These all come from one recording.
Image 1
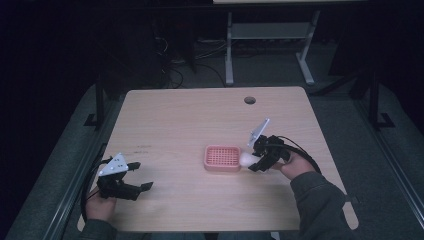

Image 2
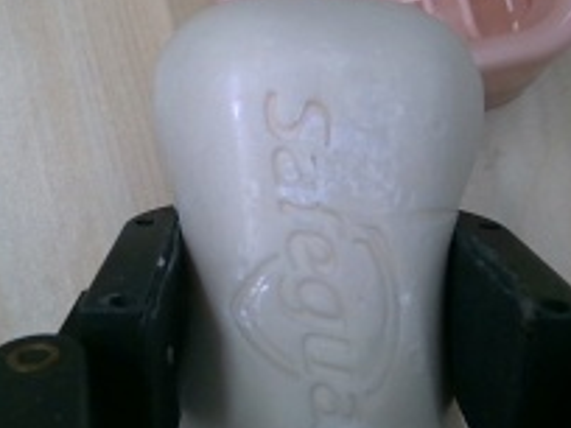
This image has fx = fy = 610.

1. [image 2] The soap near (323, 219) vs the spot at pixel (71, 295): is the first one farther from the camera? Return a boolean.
False
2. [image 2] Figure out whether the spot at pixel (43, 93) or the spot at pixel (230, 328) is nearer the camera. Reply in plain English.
The spot at pixel (230, 328) is closer.
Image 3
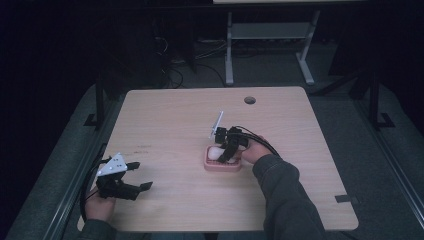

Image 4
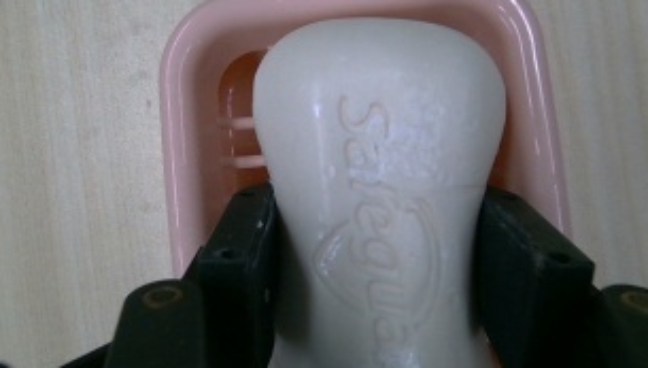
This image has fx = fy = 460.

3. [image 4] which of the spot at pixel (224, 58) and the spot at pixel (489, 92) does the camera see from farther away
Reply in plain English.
The spot at pixel (224, 58) sits farther back.
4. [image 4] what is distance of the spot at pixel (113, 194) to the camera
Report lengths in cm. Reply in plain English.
The depth is 13.5cm.
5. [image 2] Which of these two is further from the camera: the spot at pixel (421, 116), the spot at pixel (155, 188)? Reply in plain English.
The spot at pixel (155, 188).
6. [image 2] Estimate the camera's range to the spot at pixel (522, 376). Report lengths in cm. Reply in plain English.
Estimated at 6.9cm.
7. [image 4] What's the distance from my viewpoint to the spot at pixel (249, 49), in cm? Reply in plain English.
Maybe 10.4cm.
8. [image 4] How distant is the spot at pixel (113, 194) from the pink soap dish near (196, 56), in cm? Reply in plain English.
Somewhere around 5.7cm.
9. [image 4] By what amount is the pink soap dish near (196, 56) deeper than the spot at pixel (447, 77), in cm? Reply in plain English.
Looks like 2.5cm.
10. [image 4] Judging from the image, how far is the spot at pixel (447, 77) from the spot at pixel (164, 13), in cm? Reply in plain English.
Approximately 9.5cm.
